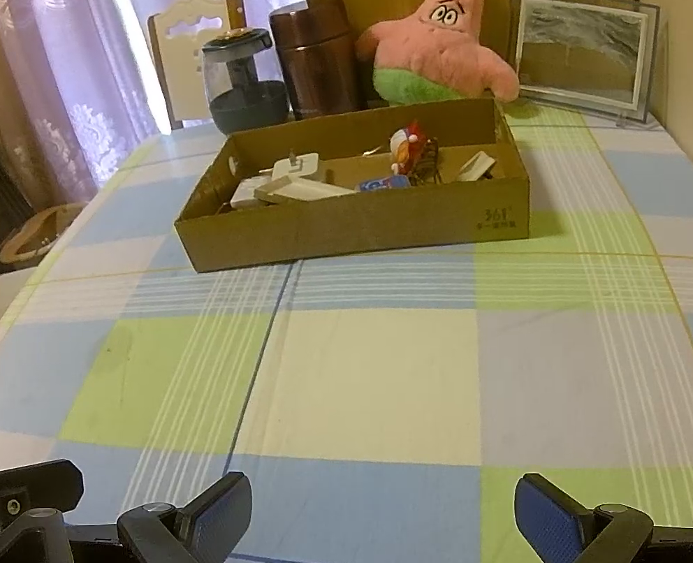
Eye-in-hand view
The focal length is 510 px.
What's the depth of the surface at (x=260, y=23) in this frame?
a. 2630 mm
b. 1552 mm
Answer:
b. 1552 mm
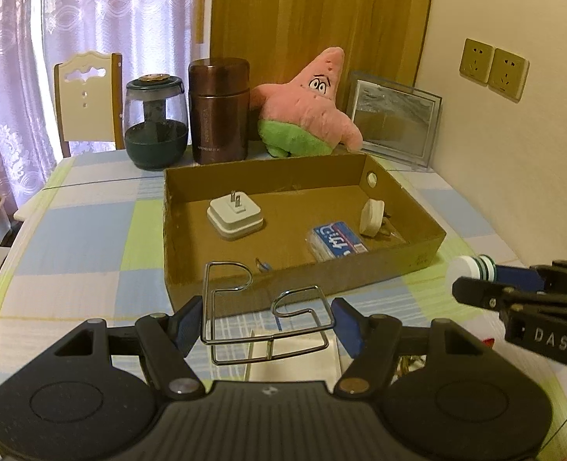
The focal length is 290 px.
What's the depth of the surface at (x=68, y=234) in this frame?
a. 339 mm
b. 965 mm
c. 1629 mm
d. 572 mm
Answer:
a. 339 mm
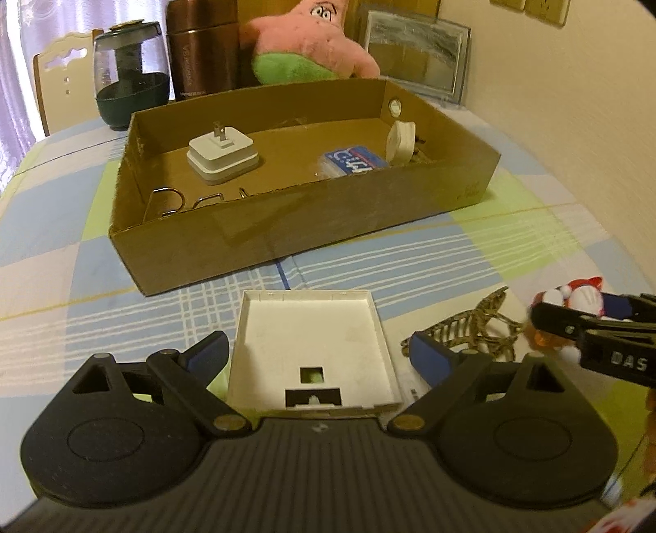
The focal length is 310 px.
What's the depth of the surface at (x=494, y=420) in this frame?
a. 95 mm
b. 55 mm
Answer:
b. 55 mm
